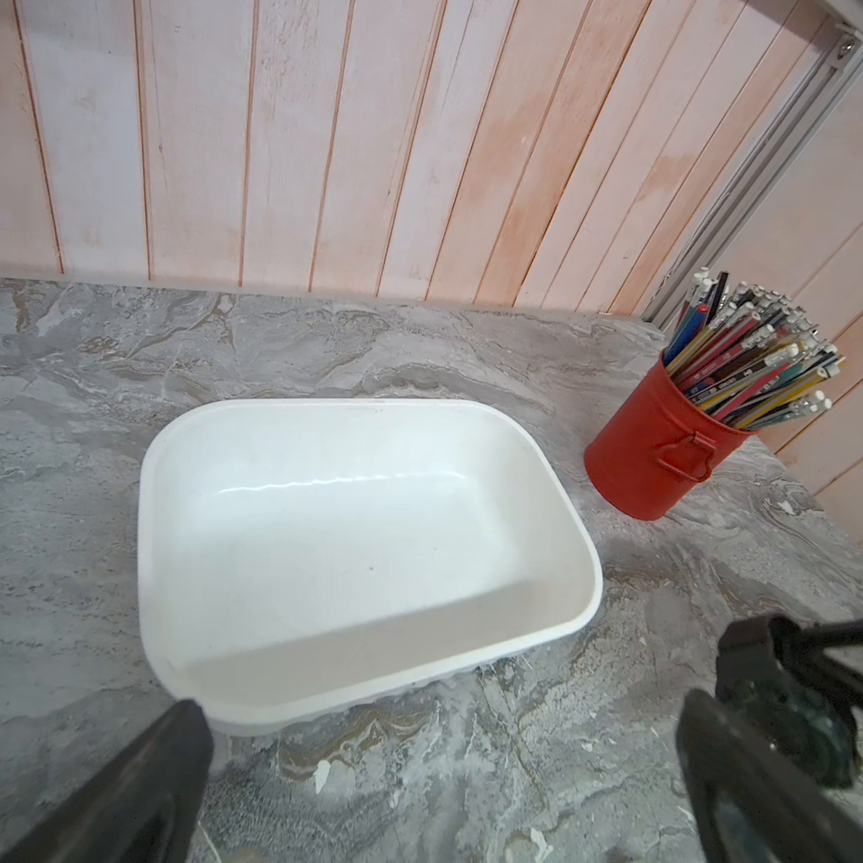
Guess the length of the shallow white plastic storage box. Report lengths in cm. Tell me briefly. Roughly 24 centimeters at its longest.
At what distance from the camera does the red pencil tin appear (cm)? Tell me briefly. The depth is 38 centimeters.
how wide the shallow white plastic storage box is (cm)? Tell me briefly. Just about 16 centimeters.
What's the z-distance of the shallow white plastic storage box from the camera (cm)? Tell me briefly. Approximately 31 centimeters.
